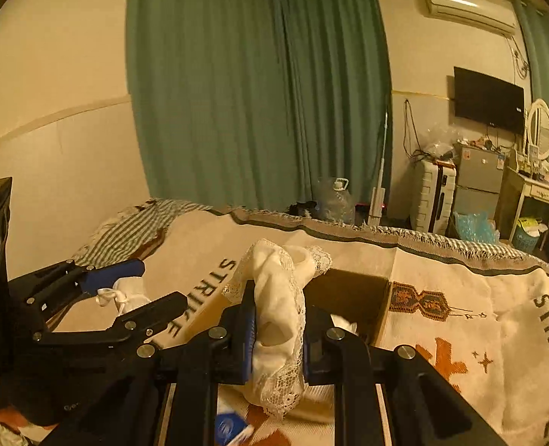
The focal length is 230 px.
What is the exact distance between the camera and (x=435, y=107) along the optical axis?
4.556ft

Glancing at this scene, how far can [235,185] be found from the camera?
58.66 inches

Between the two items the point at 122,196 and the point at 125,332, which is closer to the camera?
the point at 125,332

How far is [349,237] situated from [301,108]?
1773 millimetres

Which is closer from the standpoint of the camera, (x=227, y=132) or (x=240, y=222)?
(x=240, y=222)

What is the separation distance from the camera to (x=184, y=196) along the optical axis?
1148 millimetres

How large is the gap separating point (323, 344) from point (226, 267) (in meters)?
0.46

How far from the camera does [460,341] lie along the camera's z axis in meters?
0.26

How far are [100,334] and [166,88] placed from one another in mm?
1142

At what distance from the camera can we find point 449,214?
1340mm

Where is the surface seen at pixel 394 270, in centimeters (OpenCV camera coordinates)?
(24.0, 9.4, 42.1)

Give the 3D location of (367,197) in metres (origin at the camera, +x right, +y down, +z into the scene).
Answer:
(0.867, -0.244, 2.070)

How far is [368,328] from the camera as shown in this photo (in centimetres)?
32.1

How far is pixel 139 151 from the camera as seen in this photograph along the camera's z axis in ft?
2.63

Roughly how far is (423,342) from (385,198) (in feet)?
6.17

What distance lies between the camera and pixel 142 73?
0.75 meters

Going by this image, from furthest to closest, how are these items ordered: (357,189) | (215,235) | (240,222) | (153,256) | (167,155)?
(357,189) → (167,155) → (240,222) → (215,235) → (153,256)

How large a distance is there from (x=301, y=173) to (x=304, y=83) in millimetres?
883

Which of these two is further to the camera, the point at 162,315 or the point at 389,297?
the point at 389,297

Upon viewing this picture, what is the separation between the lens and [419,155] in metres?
1.57

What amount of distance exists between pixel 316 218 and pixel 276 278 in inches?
73.08

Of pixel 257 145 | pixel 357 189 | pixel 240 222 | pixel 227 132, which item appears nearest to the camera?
pixel 240 222

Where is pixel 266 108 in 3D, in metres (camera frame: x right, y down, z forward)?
(-0.061, -0.881, 1.656)
